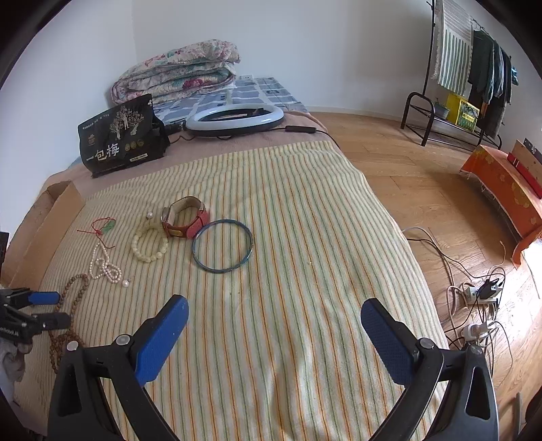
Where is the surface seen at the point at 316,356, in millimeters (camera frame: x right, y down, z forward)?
(36, 99, 150)

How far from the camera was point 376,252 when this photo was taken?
8.51 inches

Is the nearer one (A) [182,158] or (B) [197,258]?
(B) [197,258]

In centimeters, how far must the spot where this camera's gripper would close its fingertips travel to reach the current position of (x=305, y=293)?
6.9

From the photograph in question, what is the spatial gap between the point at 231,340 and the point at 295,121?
495 mm

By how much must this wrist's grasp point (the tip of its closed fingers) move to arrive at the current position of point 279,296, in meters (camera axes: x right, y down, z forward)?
(0.005, 0.019, 0.059)

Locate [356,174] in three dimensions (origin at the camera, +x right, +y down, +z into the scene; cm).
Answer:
(13.5, -9.8, 30.5)

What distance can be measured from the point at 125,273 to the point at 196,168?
215 millimetres

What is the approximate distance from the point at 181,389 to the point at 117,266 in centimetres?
17.0

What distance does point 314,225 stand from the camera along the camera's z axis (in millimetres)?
243

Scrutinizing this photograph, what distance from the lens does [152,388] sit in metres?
0.126

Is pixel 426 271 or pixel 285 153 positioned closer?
pixel 285 153

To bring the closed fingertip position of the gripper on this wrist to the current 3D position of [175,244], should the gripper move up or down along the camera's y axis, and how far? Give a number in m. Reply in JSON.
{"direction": "up", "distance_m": 0.027}

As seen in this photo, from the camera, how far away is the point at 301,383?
0.441 feet

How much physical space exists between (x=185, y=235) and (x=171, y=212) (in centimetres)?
4.1

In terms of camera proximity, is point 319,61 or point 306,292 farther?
point 319,61

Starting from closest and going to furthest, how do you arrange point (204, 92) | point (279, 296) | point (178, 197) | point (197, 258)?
point (279, 296)
point (197, 258)
point (178, 197)
point (204, 92)

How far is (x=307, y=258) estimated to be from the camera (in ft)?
0.705

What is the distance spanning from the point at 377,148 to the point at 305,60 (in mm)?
878

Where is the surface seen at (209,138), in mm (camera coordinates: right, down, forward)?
(-142, -222, 422)

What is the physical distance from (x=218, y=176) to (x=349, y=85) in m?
1.677

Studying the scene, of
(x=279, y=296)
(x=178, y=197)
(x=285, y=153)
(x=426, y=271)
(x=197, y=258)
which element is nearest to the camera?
(x=279, y=296)

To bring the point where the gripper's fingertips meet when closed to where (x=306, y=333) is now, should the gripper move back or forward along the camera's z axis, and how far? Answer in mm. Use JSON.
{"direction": "forward", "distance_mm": 33}

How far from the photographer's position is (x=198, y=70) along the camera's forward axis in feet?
2.552

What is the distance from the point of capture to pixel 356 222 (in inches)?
9.60

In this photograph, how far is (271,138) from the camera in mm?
399

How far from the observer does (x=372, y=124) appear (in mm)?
1364
